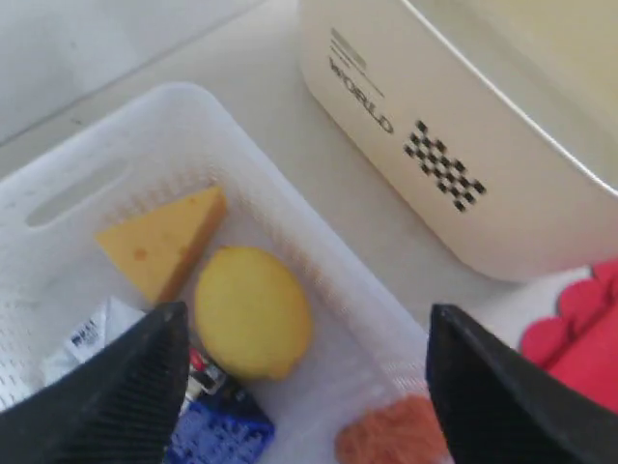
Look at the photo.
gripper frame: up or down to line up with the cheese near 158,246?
down

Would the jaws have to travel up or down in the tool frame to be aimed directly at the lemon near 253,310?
down

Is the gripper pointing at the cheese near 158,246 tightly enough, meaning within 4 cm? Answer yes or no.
no

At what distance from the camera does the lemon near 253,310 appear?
roughly 21.8 cm

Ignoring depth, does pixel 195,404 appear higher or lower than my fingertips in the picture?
lower

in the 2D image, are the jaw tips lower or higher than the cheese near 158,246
lower

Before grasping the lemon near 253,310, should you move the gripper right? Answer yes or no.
no

